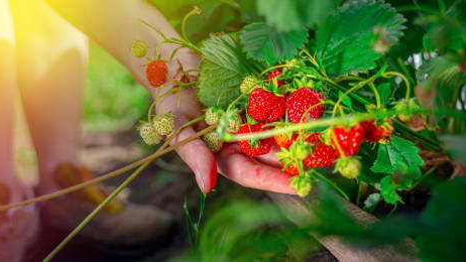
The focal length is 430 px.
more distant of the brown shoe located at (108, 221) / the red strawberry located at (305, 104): brown shoe
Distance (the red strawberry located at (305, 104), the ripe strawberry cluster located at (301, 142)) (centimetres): 3.6
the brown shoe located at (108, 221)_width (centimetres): 10.0
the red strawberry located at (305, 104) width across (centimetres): 3.1
